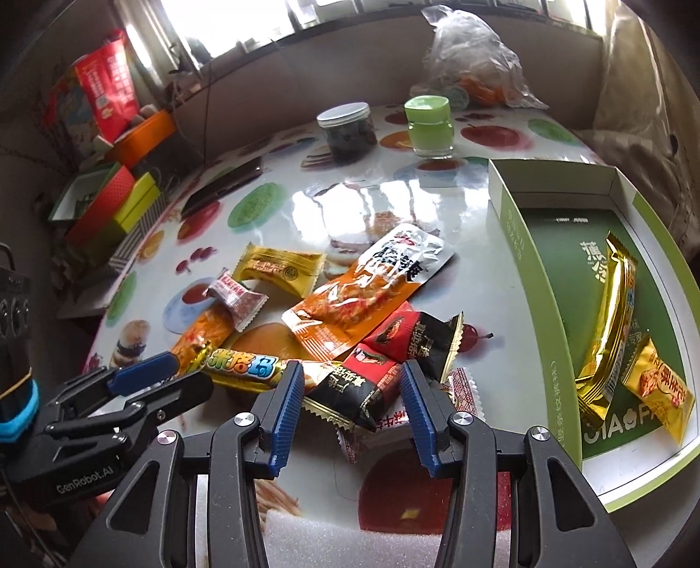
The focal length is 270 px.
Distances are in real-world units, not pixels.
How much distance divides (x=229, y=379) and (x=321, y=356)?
6.2cm

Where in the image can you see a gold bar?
(613, 315)

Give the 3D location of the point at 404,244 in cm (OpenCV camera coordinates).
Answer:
(4.0, -3.9, 19.2)

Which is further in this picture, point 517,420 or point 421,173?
point 421,173

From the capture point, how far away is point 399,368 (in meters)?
0.13

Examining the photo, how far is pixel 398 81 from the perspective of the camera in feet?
1.36

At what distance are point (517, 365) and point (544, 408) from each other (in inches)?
1.19

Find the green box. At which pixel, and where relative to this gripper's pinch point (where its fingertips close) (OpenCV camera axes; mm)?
(516,245), offset (110, -71, 21)

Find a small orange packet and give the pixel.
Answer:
(661, 385)

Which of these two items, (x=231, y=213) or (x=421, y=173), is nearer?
(x=421, y=173)

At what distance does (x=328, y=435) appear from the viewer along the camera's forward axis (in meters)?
0.14

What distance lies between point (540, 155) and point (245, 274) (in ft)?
1.12

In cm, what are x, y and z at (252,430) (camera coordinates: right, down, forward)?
(-3.0, 4.1, 7.2)

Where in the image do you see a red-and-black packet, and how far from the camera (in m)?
(350, 385), 0.113 m

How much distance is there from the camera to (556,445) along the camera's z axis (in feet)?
0.18

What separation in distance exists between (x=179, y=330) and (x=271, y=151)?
370 millimetres

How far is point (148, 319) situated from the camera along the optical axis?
25.1cm

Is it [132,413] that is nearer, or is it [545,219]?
[132,413]

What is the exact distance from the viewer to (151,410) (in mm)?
93

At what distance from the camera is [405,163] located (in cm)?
27.0

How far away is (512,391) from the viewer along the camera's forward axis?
11.7 cm
